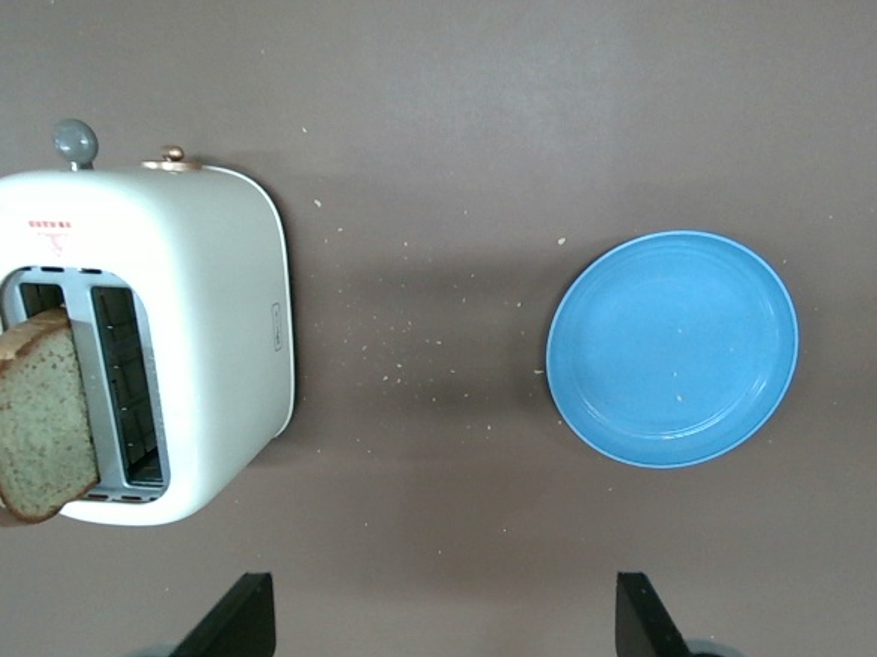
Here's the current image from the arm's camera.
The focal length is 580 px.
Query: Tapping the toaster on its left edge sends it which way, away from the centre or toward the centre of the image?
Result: toward the centre
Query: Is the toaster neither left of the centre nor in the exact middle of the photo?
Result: no
